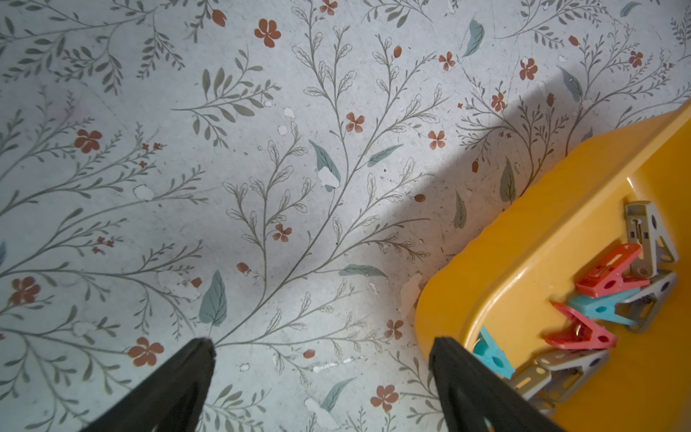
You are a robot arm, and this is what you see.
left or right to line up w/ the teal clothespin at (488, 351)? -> Right
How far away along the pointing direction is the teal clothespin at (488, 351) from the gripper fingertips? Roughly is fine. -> 5 cm
